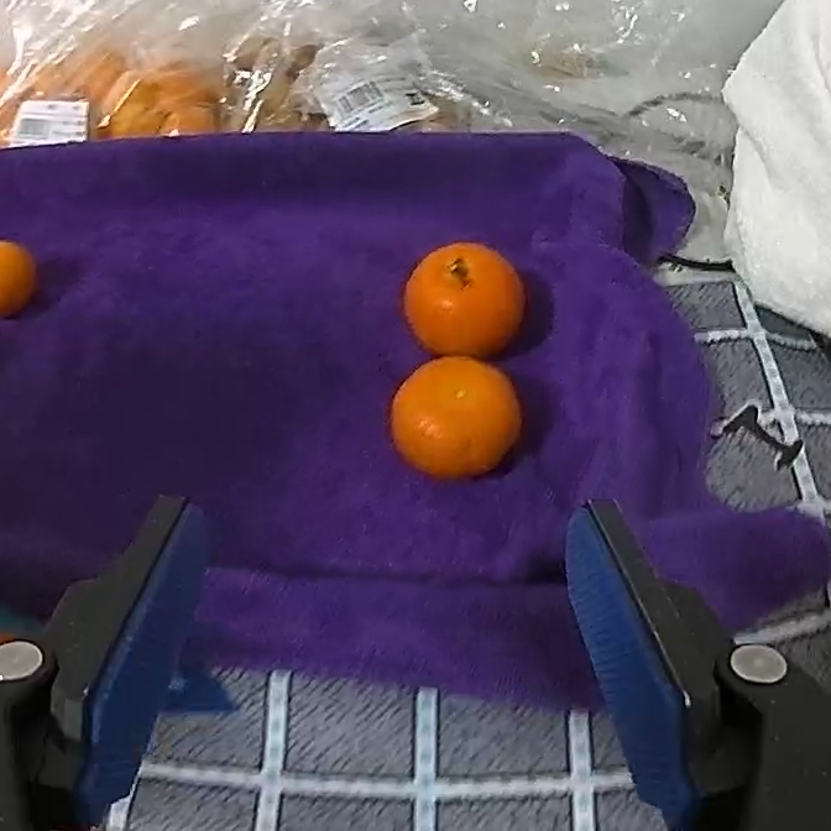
* **range the tangerine at (455, 413) to the purple towel at (215, 340) (millimetres):** 109
* **width of the tangerine at (455, 413) in scene (millimetres):** 41
